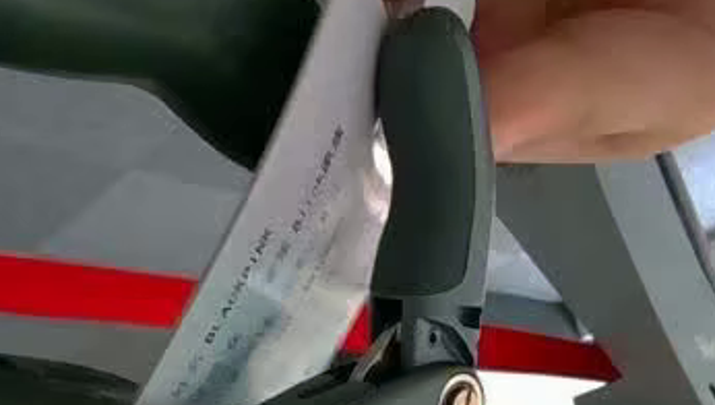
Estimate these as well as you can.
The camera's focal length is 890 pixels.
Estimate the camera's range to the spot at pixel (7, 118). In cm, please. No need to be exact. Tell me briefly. Looking through the camera, the spot at pixel (7, 118) is about 185 cm away.
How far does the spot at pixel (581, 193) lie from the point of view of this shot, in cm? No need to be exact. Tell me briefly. Looking through the camera, the spot at pixel (581, 193) is about 109 cm away.
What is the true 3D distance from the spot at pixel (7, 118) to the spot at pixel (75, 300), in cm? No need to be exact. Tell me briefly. Between the spot at pixel (7, 118) and the spot at pixel (75, 300), the distance is 127 cm.
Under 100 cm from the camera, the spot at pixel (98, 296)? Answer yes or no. yes
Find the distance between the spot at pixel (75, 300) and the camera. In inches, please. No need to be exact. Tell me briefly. Along the camera's viewing axis, the spot at pixel (75, 300) is 28 in out.
